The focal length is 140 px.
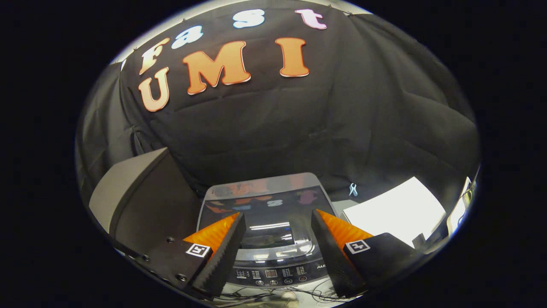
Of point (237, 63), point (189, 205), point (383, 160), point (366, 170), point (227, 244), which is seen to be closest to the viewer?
point (227, 244)

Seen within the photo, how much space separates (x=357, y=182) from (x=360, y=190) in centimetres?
11.0

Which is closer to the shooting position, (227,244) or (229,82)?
(227,244)

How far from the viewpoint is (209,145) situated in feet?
2.664

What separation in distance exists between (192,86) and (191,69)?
0.134 meters

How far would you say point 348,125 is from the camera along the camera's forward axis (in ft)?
2.685

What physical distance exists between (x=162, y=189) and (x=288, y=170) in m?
0.819

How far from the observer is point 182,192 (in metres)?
0.316

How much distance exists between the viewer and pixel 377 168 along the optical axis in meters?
0.900

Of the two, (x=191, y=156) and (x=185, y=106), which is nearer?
(x=185, y=106)

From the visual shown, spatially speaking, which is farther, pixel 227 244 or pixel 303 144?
pixel 303 144

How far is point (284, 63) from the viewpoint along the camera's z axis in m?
0.601

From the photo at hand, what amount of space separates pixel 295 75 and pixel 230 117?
0.470m

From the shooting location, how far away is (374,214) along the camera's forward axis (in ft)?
1.055

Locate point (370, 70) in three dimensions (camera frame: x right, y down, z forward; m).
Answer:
(0.659, -0.688, 0.596)

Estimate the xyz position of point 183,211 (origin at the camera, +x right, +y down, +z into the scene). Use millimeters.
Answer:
(-261, 179, 284)

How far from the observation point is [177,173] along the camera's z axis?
31.6cm

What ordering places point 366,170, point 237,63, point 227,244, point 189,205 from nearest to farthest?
point 227,244 → point 189,205 → point 237,63 → point 366,170

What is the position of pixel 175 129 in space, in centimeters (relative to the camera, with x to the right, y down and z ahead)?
(-67.5, -20.2, 71.3)

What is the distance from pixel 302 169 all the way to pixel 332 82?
711mm

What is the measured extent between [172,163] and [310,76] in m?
0.817

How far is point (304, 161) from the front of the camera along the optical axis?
94.4 cm

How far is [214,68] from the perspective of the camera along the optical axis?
0.541m
